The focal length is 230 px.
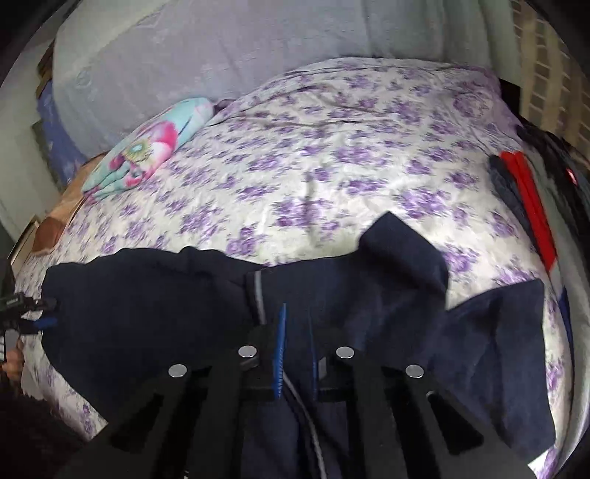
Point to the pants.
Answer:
(148, 291)

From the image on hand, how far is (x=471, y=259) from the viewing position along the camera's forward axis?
17.7 centimetres

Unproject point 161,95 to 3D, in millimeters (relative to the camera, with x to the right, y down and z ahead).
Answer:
(-541, -622, 624)

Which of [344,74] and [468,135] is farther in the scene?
[344,74]

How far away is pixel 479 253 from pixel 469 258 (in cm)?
1.6

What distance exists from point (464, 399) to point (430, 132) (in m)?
0.49

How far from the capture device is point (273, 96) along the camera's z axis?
54.9 cm

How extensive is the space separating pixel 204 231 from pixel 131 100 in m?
0.91

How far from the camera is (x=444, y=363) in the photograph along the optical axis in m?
0.12

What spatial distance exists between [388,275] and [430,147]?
323 millimetres

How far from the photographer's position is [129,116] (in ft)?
2.21

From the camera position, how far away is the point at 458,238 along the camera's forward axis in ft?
0.65

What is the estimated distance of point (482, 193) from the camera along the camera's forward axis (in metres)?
0.23

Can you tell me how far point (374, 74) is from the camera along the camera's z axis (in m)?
0.46

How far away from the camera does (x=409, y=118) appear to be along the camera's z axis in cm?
42.6

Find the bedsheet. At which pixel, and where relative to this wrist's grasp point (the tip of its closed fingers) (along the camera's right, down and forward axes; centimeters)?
(332,147), offset (6.5, -22.6, 25.3)

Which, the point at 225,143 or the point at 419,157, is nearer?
the point at 419,157

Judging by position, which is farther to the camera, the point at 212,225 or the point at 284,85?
the point at 284,85

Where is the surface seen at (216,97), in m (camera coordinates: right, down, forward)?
(-0.298, -0.573, 0.666)
